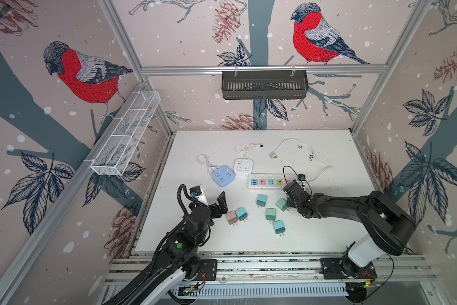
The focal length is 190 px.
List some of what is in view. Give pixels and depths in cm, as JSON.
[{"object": "white square power socket", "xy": [241, 165], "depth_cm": 103.9}, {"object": "blue square power socket", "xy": [224, 175], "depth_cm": 100.1}, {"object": "pink USB charger plug", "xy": [232, 218], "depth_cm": 86.2}, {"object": "teal charger beside pink", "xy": [241, 214], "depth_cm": 87.4}]
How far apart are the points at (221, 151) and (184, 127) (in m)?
0.325
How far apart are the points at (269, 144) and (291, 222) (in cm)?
45.6
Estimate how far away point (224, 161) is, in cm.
108.1
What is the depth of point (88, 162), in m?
0.642
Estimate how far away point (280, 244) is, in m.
0.818
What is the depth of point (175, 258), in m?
0.549
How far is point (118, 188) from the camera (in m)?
0.821
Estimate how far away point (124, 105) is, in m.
0.844
